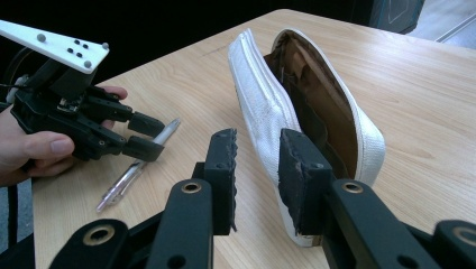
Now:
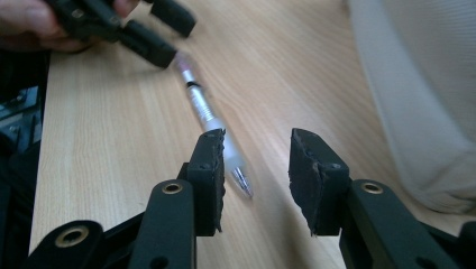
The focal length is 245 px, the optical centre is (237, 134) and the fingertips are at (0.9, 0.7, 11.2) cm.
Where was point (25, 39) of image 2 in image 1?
[16, 174]
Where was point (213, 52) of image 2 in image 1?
[167, 154]
